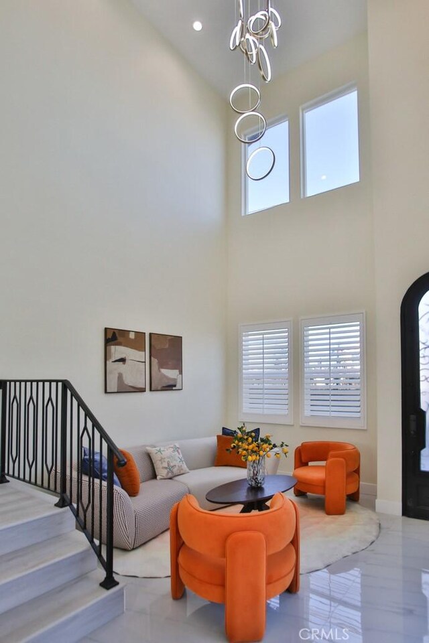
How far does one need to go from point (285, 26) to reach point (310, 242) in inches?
122

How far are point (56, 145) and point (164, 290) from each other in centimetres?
230

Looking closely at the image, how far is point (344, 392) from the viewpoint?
235 inches

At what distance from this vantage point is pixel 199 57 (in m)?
6.75

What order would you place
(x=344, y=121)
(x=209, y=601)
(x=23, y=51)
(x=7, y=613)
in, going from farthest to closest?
(x=344, y=121) → (x=23, y=51) → (x=209, y=601) → (x=7, y=613)

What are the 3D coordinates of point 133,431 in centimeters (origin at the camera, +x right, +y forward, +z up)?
(-103, 541, -140)

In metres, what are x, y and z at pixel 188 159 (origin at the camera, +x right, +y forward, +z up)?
(-0.41, 6.72, 2.57)

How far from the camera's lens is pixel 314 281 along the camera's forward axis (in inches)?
253

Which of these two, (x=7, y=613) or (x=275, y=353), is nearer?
(x=7, y=613)

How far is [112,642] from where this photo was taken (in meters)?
2.55

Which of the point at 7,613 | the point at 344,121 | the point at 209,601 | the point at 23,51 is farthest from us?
the point at 344,121

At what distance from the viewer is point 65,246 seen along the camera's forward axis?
4.68m

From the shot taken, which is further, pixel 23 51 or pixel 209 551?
pixel 23 51

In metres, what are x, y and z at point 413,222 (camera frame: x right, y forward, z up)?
(2.37, 5.05, 1.18)

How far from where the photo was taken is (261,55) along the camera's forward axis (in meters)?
5.88

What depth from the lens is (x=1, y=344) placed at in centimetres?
398

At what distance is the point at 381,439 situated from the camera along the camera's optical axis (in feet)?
16.7

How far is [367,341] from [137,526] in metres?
3.77

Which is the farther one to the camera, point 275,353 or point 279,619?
point 275,353

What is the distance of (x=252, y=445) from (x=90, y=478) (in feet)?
4.99

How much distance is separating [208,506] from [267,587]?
7.54ft

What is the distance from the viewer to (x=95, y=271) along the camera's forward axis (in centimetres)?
504

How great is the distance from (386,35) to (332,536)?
19.7 feet
